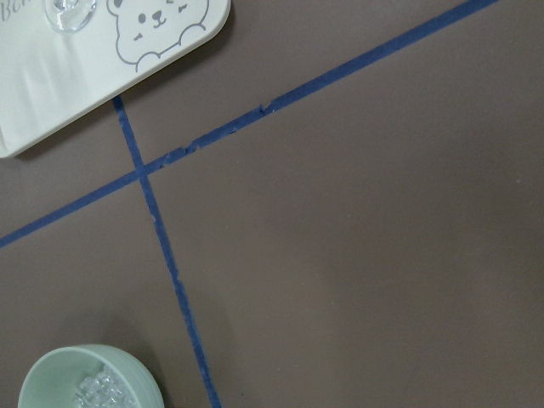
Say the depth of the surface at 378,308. The camera is 292 millimeters from the surface at 378,308.
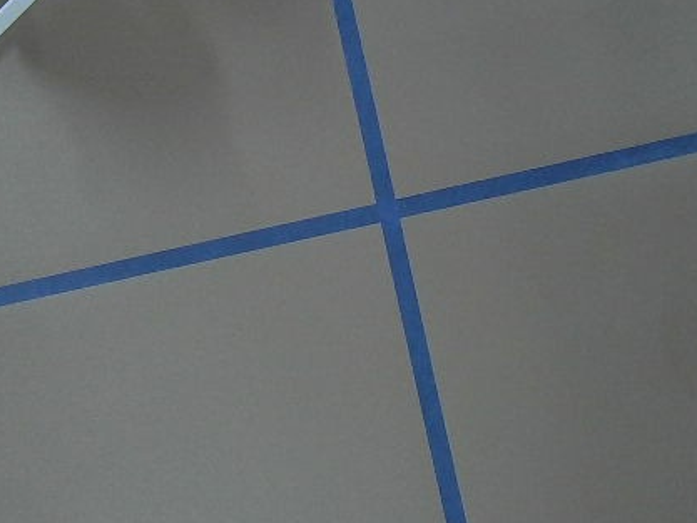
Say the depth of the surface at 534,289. The camera is 389 millimeters from the surface at 534,289.
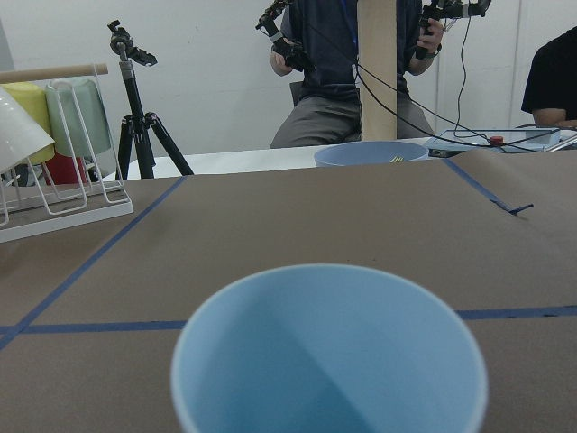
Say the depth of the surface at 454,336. The camera is 139 millimeters from the surface at 454,336.
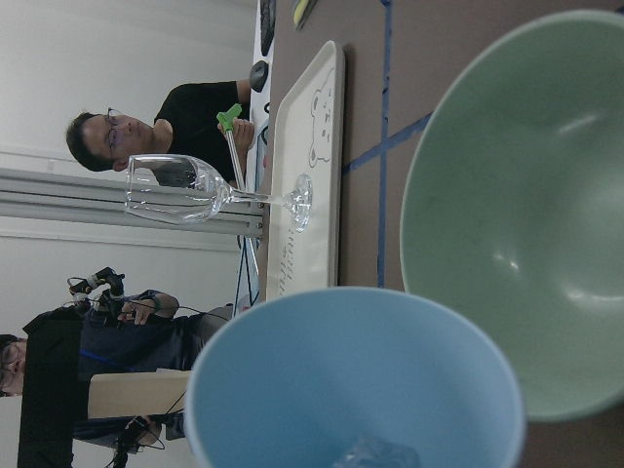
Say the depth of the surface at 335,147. The camera is 405 millimeters from the surface at 335,147.
